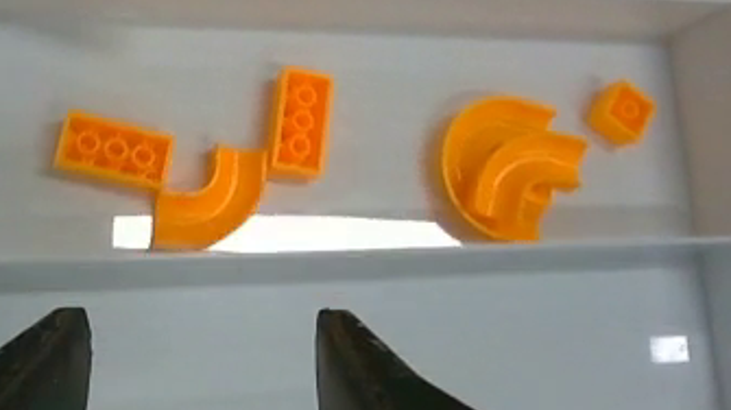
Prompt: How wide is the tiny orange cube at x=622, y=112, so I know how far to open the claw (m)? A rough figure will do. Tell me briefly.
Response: The tiny orange cube at x=622, y=112 is approximately 0.02 m in width.

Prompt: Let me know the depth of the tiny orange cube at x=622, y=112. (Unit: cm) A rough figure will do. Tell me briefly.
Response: The tiny orange cube at x=622, y=112 lies at roughly 29 cm from the camera.

